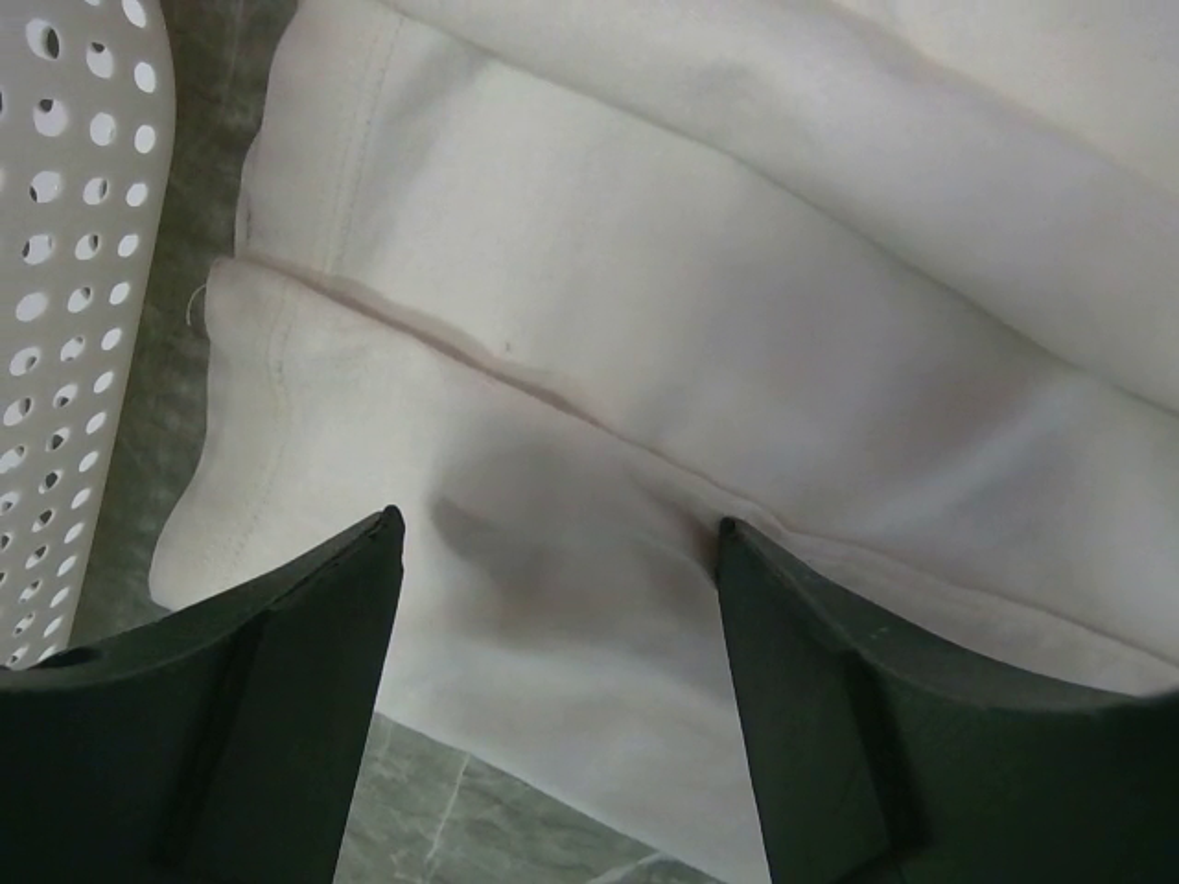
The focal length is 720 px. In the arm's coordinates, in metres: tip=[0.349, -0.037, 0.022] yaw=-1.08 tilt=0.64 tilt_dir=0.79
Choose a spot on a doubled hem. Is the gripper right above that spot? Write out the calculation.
Doubled hem: at (553, 396)
Going straight down, the gripper lands at: (569, 516)
Error right in the image ≈ -0.004 m
Error up in the image ≈ 0.026 m
Image right, in the arm's axes = (cos(yaw), sin(yaw)) = (cos(-1.08), sin(-1.08)) = (0.471, -0.882)
Image up, in the arm's axes = (-sin(yaw), cos(yaw)) = (0.882, 0.471)
Move = error right × image right + error up × image up = -0.004 × (0.471, -0.882) + 0.026 × (0.882, 0.471) = (0.021, 0.016) m
Target = tip + move = (0.349, -0.037) + (0.021, 0.016) = (0.370, -0.021) m
Distance to move = √(0.021² + 0.016²) = 0.026 m
Lined up (within 0.02 m)? 0.026 ≥ 0.02, so no
